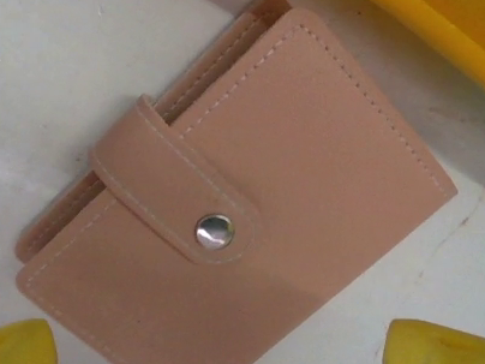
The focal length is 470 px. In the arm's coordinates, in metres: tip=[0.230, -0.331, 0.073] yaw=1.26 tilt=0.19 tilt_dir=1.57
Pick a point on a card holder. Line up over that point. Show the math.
Card holder: pixel (239, 230)
Where the gripper would land: (187, 244)
Offset right in the image ≈ 0.014 m
Offset up in the image ≈ 0.003 m
Image right, in the arm's axes = (cos(yaw), sin(yaw)) = (cos(1.26), sin(1.26)) = (0.306, 0.952)
Image up, in the arm's axes = (-sin(yaw), cos(yaw)) = (-0.952, 0.306)
Move = offset right * image right + offset up * image up = 0.014 * (0.306, 0.952) + 0.003 * (-0.952, 0.306) = (0.001, 0.014) m
New position = tip + move = (0.230, -0.331) + (0.001, 0.014) = (0.231, -0.317) m
Distance to move = sqrt(0.001^2 + 0.014^2) = 0.014 m
Lined up to begin with (within 0.02 m)? 0.014 < 0.02, so yes
